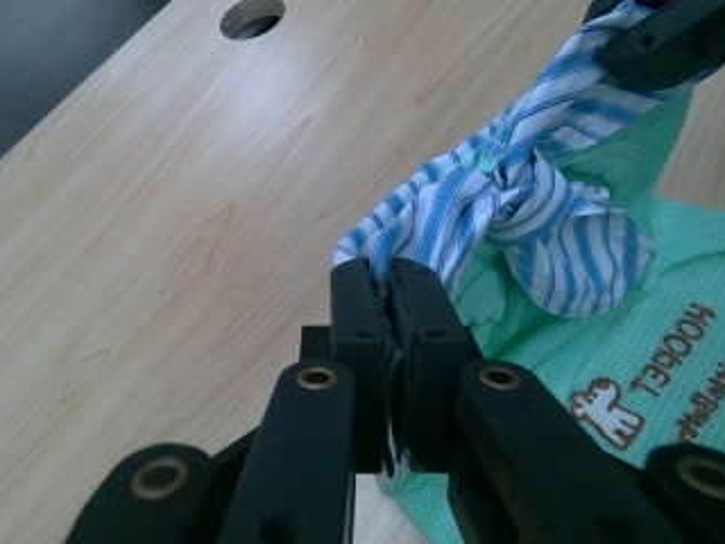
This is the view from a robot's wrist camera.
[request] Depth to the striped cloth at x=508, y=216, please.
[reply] 11.0 cm or so.
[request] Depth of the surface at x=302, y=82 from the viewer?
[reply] I'd estimate 30.7 cm.
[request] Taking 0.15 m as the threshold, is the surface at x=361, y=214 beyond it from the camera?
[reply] yes
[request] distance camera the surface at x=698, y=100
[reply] Around 25.0 cm.
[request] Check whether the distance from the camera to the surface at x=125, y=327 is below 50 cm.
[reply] yes
